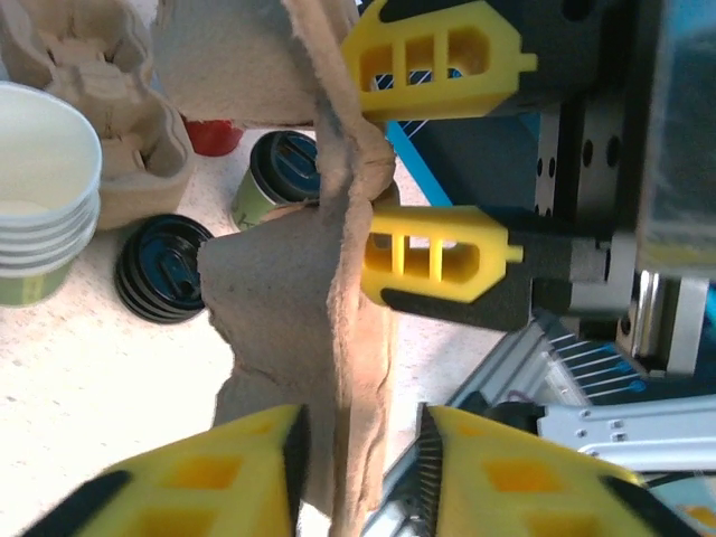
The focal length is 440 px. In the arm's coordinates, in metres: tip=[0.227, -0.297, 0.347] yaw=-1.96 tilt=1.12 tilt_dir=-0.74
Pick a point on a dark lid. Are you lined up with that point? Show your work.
Dark lid: pixel (281, 172)
Where the gripper would land if lowered vertically: (116, 493)
Error right in the image ≈ 0.050 m
Error up in the image ≈ 0.257 m
Image right, in the arm's axes = (cos(yaw), sin(yaw)) = (cos(-1.96), sin(-1.96)) = (-0.379, -0.925)
Image up, in the arm's axes = (-sin(yaw), cos(yaw)) = (0.925, -0.379)
Move = error right × image right + error up × image up = 0.050 × (-0.379, -0.925) + 0.257 × (0.925, -0.379) = (0.219, -0.144) m
Goal = tip + move = (0.227, -0.297) + (0.219, -0.144) = (0.446, -0.441) m
Distance to move = √(0.219² + (-0.144)²) = 0.262 m
Lined up (within 0.02 m)? 0.262 ≥ 0.02, so no
